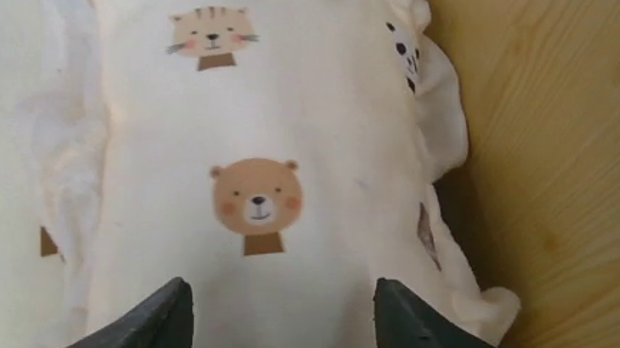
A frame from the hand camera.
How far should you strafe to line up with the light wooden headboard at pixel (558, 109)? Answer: Right: 0.084 meters
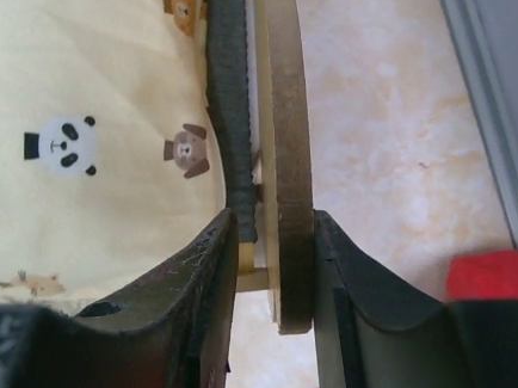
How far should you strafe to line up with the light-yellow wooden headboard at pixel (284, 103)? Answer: Right: 0.003 meters
